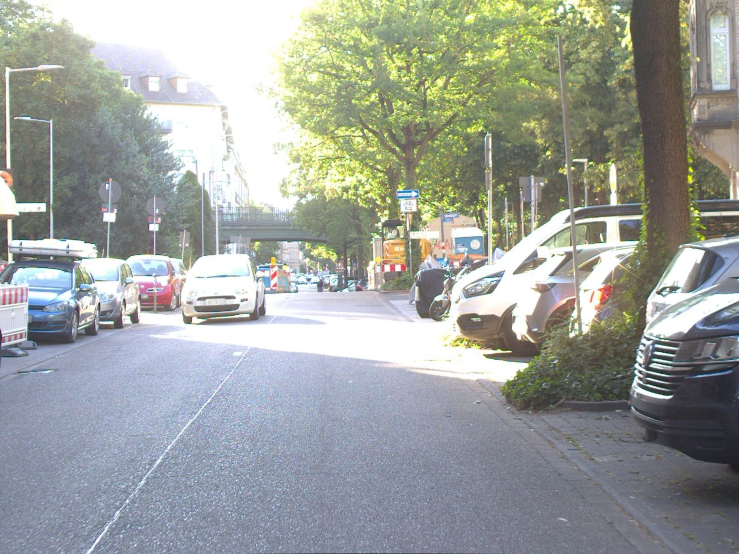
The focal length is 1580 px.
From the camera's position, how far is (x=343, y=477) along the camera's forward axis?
10.9 metres

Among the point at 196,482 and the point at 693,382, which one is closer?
the point at 693,382

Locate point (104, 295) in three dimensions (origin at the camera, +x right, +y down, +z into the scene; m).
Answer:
(-5.01, 0.34, 29.92)

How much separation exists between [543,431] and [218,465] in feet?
10.9

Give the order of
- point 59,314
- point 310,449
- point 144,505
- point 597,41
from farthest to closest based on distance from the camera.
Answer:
point 597,41, point 59,314, point 310,449, point 144,505

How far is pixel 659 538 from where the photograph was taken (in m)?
8.71

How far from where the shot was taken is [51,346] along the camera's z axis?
26.7m

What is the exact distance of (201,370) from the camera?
2057 centimetres

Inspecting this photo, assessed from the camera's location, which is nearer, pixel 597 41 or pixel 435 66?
pixel 435 66

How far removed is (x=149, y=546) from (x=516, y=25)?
44.0m

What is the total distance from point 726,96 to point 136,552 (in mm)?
34983

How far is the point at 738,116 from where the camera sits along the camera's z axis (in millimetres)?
41128

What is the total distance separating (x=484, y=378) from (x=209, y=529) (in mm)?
10385

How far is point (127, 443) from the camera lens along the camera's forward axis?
12.7m

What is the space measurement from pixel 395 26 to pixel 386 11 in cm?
382

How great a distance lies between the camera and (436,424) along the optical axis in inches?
549

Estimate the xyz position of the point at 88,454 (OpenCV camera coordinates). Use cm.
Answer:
(-215, 135, 1209)

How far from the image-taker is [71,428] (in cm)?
1422

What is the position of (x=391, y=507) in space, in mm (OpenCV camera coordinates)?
(135, 1408, 9748)

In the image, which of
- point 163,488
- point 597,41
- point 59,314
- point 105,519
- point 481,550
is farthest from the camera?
point 597,41

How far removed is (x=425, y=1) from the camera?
54.6 meters

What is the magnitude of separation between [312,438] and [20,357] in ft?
41.1
